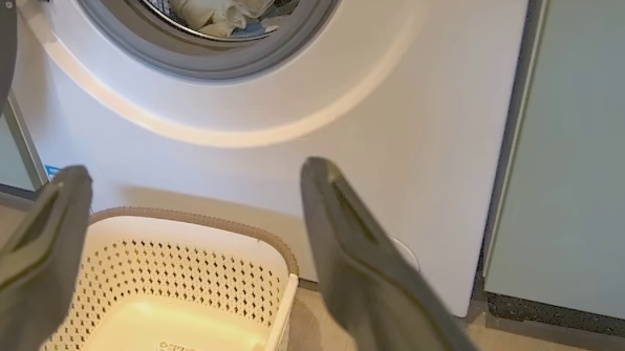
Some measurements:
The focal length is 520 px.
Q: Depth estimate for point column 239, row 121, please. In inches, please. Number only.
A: 23.2
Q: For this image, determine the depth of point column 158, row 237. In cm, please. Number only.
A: 66.4
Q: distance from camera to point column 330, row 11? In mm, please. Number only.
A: 487
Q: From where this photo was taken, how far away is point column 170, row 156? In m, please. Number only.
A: 0.640
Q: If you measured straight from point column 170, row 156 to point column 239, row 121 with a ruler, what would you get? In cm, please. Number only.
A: 11.7
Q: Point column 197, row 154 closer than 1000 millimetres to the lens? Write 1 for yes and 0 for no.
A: 1
